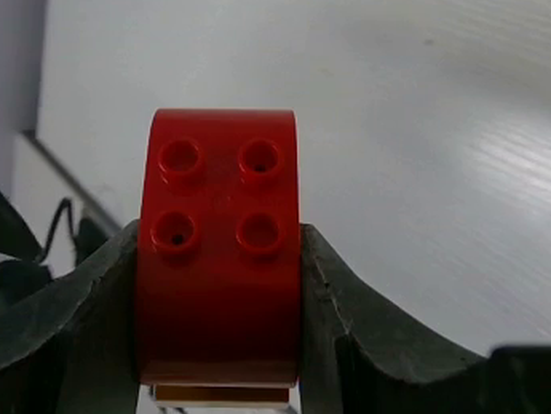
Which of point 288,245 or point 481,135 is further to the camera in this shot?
point 481,135

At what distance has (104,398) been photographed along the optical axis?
3.82 inches

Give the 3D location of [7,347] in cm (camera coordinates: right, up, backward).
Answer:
(-3.2, -1.7, -7.4)

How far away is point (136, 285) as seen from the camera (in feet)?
0.393

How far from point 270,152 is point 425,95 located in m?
0.228

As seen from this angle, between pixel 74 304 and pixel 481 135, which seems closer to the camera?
pixel 74 304

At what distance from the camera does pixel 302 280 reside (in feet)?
0.386

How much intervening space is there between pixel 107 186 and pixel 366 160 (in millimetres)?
337

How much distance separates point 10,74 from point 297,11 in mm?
497

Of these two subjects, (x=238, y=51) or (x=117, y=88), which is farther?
(x=117, y=88)

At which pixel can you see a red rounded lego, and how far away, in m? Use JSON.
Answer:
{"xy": [218, 238], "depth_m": 0.122}

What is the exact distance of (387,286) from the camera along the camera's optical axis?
1.260 ft

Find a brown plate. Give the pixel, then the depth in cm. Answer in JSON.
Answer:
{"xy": [221, 394], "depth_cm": 13.7}

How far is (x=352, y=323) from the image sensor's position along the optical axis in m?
0.087

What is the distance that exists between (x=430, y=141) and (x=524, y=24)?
0.078 meters

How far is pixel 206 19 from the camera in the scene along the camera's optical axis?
1.525 ft

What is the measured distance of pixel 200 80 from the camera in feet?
1.591

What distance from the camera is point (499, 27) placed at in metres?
0.302

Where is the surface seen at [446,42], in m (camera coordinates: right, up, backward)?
(0.089, 0.086, -0.324)
